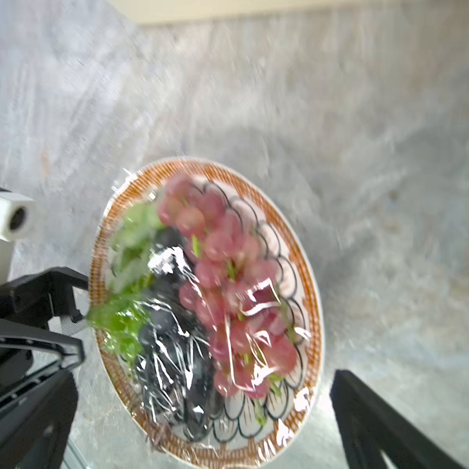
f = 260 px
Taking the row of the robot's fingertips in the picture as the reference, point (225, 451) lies below it.
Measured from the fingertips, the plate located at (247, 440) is 10.7cm away.
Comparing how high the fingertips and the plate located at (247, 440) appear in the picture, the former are higher.
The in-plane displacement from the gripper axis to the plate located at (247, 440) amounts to 2.4cm to the right and 9.9cm down.
